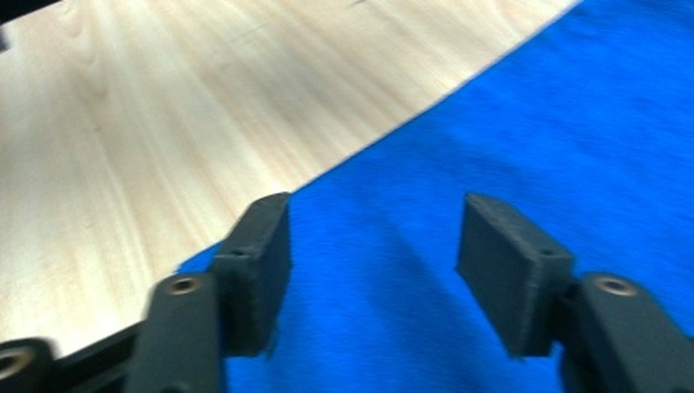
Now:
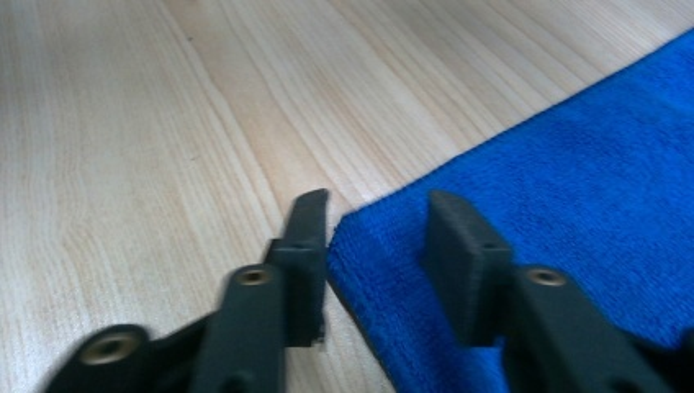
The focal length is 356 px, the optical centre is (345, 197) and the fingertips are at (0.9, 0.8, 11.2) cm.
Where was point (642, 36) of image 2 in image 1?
[449, 79]
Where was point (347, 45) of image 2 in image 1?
[215, 118]
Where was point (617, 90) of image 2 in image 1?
[421, 127]
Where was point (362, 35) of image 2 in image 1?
[227, 108]
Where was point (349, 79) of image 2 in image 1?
[213, 146]
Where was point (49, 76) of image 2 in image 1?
out of view
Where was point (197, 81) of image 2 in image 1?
[97, 163]
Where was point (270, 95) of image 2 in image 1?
[150, 169]
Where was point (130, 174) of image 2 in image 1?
[41, 244]
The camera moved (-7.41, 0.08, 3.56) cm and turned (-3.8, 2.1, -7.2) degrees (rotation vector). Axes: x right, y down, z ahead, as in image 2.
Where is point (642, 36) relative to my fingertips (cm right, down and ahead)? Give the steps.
In image 1: (449, 79)
Lens distortion: small
Without the rotation = (449, 79) rotated by (3.8, -2.1, 7.2) degrees = (453, 67)
Shift in x = 453 - 642 = -189 px
Pixels from centre = 453 - 345 = 108 px
Depth = (focal length × move right - pixels from centre × move ahead) / shift = (356 × (-7.41) - 108 × 3.56) / (-189) = (-2637.96 - 384.48) / (-189) = -3022.44 / (-189) = 16.0 cm
Right of the camera ≈ 13.5 cm
Down from the camera ≈ -7.3 cm
Offset = (right, down, depth) - fingertips = (13.5, -7.3, 16.0) - (0.9, 0.8, 11.2) = (12.6, -8.1, 4.8) cm
Would closing now pinch that exact spot? no
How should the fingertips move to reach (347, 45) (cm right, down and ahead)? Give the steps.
In image 1: (215, 118)
Lens distortion: small
Without the rotation = (215, 118) rotated by (3.8, -2.1, 7.2) degrees = (210, 74)
Shift in x = 210 - 347 = -137 px
Pixels from centre = 210 - 345 = -135 px
Depth = (focal length × move right - pixels from centre × move ahead) / shift = (356 × (-7.41) - (-135) × 3.56) / (-137) = (-2637.96 - (-480.6)) / (-137) = -2157.36 / (-137) = 15.7 cm
Right of the camera = (x - centre x) × depth / focal length = (347 - 345) × 15.7 / 356 = 0.1 cm
Down from the camera = (y - centre y) × depth / focal length = (45 - 197) × 15.7 / 356 = -6.7 cm
Offset = (right, down, depth) - fingertips = (0.1, -6.7, 15.7) - (0.9, 0.8, 11.2) = (-0.8, -7.5, 4.5) cm
Would closing now pinch that exact spot? no
